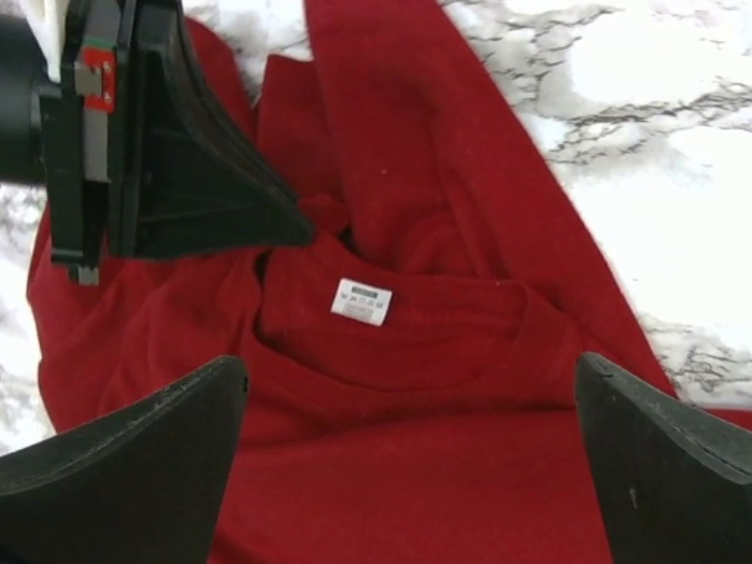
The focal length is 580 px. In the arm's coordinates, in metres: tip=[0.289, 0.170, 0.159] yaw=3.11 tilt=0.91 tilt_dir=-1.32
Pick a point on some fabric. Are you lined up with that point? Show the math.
Fabric: pixel (412, 485)
Spot straight below the gripper: (511, 330)
Offset right in the picture: about -0.045 m
Offset up in the picture: about -0.072 m
Picture right, in the arm's axes = (cos(yaw), sin(yaw)) = (cos(3.11), sin(3.11)) = (-1.000, 0.032)
Picture up, in the arm's axes = (-sin(yaw), cos(yaw)) = (-0.032, -1.000)
Move = offset right * picture right + offset up * picture up = -0.045 * (-1.000, 0.032) + (-0.072) * (-0.032, -1.000) = (0.047, 0.071) m
Target = tip + move = (0.289, 0.170) + (0.047, 0.071) = (0.336, 0.241) m
Distance to move = sqrt(0.047^2 + 0.071^2) = 0.085 m
Lined up (within 0.02 m)? 0.085 >= 0.02, so no
